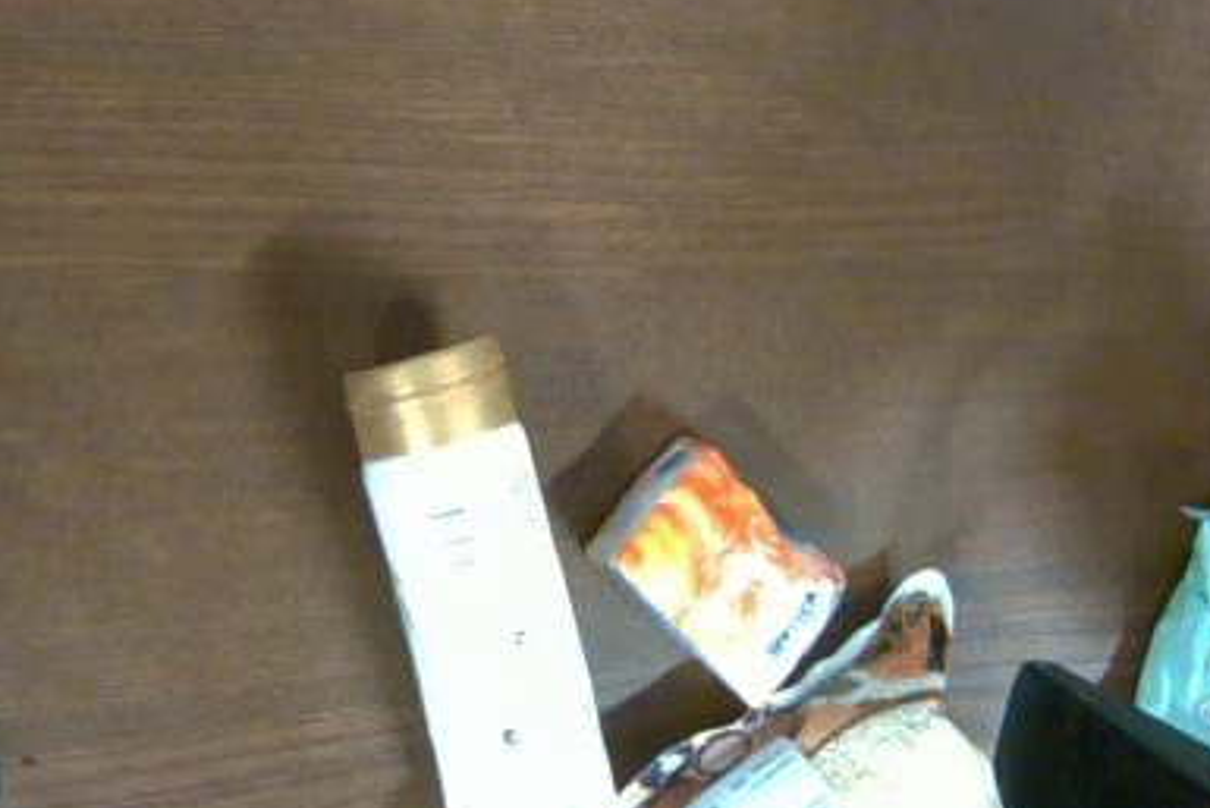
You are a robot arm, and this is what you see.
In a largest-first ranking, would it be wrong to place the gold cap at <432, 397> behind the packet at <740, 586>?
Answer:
no
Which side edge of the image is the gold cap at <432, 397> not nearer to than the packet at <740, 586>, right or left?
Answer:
right
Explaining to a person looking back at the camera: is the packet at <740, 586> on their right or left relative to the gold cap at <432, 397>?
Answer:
left
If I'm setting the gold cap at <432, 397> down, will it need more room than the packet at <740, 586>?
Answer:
no
